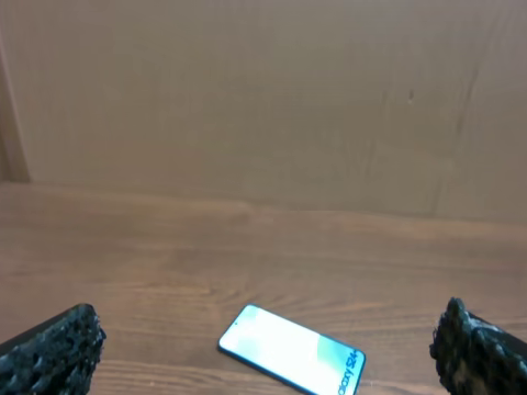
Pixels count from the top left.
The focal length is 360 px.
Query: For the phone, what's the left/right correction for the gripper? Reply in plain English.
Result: 0.043 meters right, more or less.
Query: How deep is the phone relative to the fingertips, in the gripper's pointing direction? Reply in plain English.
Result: The phone: 0.200 meters.
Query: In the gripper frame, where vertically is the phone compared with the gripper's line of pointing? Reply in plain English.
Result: That's 0.261 meters down, gripper frame.
